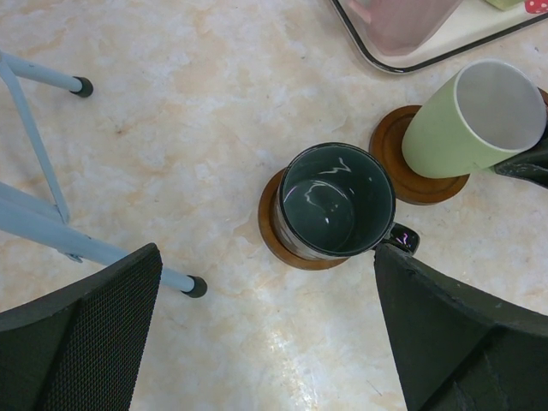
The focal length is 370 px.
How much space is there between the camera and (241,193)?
0.38 metres

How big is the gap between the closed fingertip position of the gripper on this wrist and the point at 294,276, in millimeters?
219

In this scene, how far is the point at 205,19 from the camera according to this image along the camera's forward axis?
414 millimetres

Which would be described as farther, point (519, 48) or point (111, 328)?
point (519, 48)

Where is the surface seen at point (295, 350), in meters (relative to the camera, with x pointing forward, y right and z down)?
(0.347, 0.020, 0.136)

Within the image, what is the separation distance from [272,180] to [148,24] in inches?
8.93

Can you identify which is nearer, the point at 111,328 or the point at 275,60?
the point at 111,328

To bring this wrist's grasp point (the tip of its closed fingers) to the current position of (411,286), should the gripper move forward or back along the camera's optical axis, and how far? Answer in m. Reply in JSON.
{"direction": "back", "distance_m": 0.036}

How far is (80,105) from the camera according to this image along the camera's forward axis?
14.92 inches

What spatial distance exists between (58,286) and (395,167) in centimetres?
35.0

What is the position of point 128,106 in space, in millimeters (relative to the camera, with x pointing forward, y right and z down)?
(383, -152, -104)

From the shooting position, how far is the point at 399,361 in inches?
4.89

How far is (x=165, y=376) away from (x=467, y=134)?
1.070 ft

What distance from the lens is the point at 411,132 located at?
351 mm

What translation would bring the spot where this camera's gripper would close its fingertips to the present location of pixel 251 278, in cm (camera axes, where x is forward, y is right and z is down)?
(20.8, -1.9, 5.1)

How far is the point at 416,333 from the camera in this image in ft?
0.36

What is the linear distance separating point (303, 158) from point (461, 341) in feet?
0.72

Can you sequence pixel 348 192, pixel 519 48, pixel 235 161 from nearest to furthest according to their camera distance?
pixel 348 192 < pixel 235 161 < pixel 519 48

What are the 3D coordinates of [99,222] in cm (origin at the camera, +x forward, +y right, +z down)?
(35.6, -17.0, 1.6)

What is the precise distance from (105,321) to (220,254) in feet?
0.87

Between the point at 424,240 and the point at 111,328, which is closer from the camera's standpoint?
the point at 111,328

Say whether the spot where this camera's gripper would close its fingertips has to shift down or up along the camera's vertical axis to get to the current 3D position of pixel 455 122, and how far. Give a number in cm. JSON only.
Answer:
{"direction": "up", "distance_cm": 8.3}

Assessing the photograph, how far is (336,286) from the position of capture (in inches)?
14.31

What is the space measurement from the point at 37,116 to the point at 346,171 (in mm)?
316

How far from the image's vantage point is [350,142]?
0.40 m

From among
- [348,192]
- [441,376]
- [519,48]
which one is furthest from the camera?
[519,48]

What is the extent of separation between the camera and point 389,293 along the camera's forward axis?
0.13m
